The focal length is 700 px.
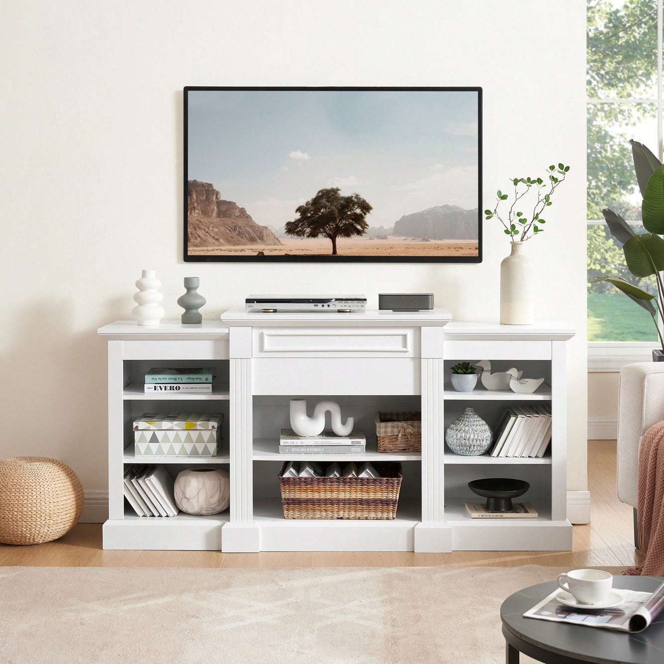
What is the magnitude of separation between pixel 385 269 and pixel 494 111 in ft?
2.80

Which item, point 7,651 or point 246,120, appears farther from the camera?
point 246,120

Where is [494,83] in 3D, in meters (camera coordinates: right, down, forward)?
(0.73, -1.11, 3.13)

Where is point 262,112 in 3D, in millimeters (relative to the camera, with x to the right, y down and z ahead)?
(-315, -990, 3145)

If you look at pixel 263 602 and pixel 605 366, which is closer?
pixel 263 602

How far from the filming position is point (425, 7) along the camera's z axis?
311cm

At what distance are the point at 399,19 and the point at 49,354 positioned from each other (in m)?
2.20

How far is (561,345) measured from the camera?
283cm

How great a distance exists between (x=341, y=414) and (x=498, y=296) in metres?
0.90

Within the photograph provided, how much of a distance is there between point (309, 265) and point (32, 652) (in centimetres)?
188

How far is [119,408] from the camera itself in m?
2.89

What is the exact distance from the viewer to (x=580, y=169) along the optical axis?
10.3 feet

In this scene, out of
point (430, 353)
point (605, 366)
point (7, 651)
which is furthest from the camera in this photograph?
point (605, 366)

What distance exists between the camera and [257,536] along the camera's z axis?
284 centimetres

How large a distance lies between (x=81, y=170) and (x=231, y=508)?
5.43 ft

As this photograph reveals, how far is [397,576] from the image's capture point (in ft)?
8.37

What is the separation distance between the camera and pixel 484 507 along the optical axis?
9.83 feet

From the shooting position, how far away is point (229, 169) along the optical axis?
3174 mm

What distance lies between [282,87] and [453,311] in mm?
1269

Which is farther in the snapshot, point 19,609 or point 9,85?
point 9,85

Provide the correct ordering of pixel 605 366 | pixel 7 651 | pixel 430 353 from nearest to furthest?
pixel 7 651 < pixel 430 353 < pixel 605 366

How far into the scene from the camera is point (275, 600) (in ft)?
7.72

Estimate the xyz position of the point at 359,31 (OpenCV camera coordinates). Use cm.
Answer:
(12, -134, 312)
